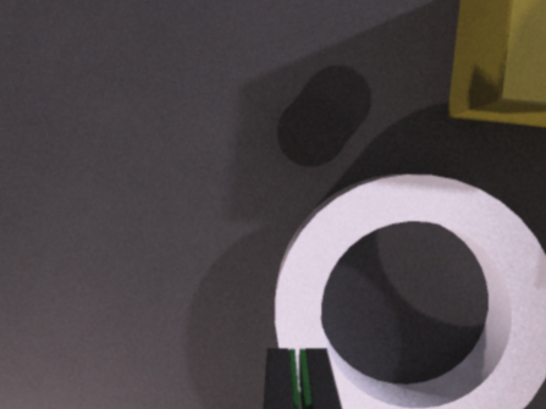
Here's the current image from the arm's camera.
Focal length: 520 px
The distance between the lens and the cap @ (312, 132) is 0.225 m.
The camera sees pixel (455, 303) at a depth of 0.239 m.
Along the camera's viewing axis, pixel (241, 360) is 0.243 m out.
The camera sees pixel (540, 147) at a depth of 0.234 m.
The estimated depth of pixel (88, 22) from the camera is 0.235 m.
Seen from the camera, pixel (255, 346) lies at a depth of 0.243 m.
The camera sees pixel (433, 331) at a depth of 0.240 m.
From the viewpoint of this photo, pixel (18, 360) is 0.246 m away.
